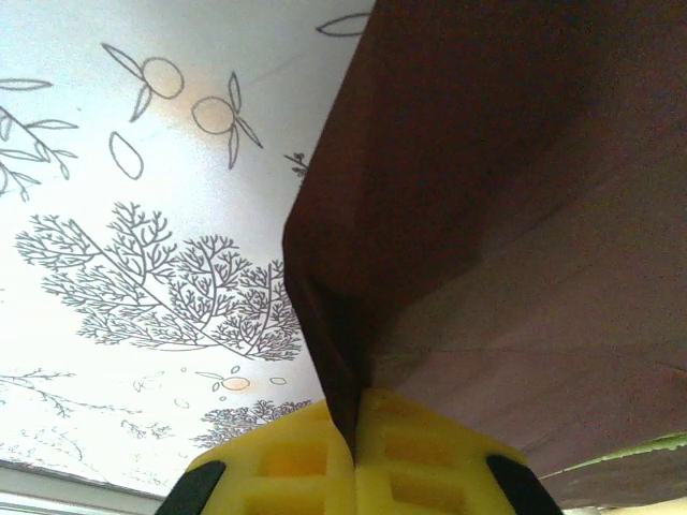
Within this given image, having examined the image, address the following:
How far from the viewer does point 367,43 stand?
63 mm

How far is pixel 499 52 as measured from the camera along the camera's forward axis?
6.6 centimetres

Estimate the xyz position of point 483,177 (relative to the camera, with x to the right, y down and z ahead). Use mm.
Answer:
(27, -16, 84)

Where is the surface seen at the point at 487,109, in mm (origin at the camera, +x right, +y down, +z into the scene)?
(25, -26, 73)

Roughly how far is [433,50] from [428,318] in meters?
0.071

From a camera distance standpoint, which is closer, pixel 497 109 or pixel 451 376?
pixel 497 109

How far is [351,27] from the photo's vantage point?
6.2 cm

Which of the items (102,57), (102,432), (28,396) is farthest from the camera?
(102,432)

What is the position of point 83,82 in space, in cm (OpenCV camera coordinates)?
(-4.0, -2.6, 6.2)

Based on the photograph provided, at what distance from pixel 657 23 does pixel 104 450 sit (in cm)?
21.0

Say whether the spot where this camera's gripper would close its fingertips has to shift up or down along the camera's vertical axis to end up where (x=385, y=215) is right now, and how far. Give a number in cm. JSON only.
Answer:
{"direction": "up", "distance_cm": 4.3}

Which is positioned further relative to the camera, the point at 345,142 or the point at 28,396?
the point at 28,396

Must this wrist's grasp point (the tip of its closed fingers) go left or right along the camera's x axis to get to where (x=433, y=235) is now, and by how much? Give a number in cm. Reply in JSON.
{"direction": "right", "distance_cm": 1.7}

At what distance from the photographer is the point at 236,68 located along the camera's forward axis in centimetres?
6.4

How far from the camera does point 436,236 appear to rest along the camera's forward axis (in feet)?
0.308

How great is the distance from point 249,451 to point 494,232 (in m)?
0.068

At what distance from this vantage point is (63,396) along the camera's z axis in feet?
0.425

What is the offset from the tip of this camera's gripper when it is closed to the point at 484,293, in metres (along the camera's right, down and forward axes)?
(0.035, -0.025, 0.018)

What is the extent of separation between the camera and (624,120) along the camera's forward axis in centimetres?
7.8

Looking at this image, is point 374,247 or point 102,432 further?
point 102,432

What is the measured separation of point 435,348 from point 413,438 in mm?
59

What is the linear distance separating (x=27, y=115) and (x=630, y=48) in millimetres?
97

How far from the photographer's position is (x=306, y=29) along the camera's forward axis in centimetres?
6.1

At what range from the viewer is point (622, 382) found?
172 mm

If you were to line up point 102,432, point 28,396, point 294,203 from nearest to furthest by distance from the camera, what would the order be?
point 294,203 → point 28,396 → point 102,432

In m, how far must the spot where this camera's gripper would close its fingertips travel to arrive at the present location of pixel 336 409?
0.016

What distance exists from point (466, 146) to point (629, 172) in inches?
1.51
